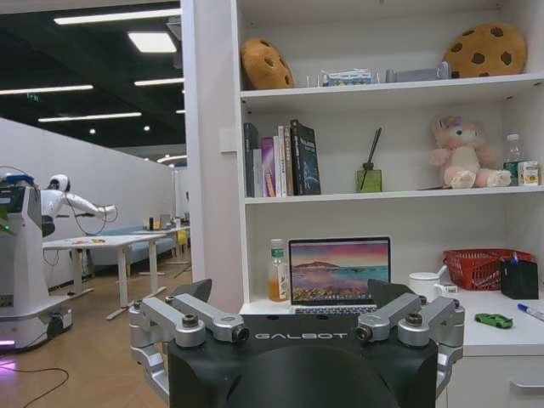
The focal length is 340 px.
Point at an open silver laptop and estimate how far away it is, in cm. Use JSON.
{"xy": [340, 270], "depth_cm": 99.8}
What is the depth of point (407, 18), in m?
1.270
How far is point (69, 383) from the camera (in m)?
2.123
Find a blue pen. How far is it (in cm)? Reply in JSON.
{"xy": [531, 312], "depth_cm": 90.2}
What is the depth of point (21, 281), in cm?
264.8
